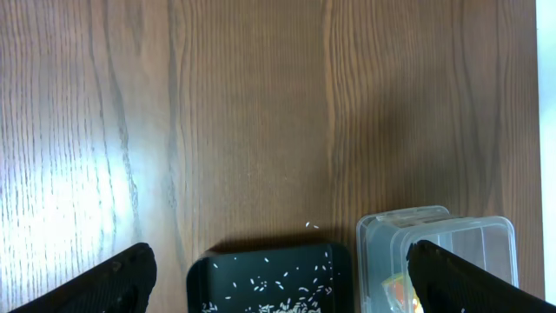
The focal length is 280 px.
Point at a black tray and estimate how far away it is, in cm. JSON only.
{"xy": [270, 278], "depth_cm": 35.1}
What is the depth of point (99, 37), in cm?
31.6
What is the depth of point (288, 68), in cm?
36.0
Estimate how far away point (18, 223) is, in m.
0.300
